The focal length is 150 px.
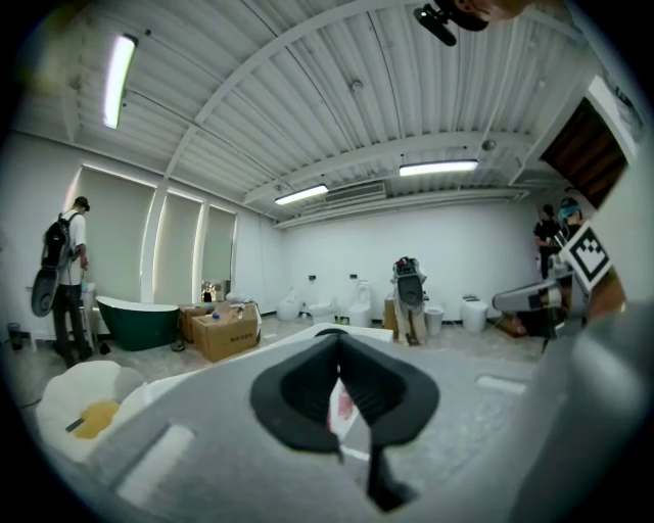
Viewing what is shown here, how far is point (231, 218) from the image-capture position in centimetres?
306.3

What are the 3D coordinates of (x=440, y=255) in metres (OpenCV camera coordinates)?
(2.153, -0.071, 2.692)

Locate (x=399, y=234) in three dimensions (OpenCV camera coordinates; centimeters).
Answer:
(140.5, -52.9, 307.7)

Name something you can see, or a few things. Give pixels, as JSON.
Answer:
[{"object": "person", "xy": [64, 278]}, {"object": "dark green tub", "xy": [138, 317]}]

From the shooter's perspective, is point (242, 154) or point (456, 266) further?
point (456, 266)

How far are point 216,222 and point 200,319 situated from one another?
6.849 ft

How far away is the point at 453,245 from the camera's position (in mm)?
2599

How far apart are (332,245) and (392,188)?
6.121 ft

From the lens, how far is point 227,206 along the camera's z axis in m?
2.914

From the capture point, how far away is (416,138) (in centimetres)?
157.6

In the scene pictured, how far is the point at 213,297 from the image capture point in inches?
103.32

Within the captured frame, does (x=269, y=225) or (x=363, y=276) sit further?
(x=269, y=225)

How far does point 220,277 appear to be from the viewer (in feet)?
9.179

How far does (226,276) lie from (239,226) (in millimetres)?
1163

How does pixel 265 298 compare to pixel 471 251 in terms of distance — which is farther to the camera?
pixel 265 298

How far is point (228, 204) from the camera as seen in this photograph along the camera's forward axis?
293.4 centimetres

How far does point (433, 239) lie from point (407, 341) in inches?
81.12

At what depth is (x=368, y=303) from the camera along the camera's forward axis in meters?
2.904
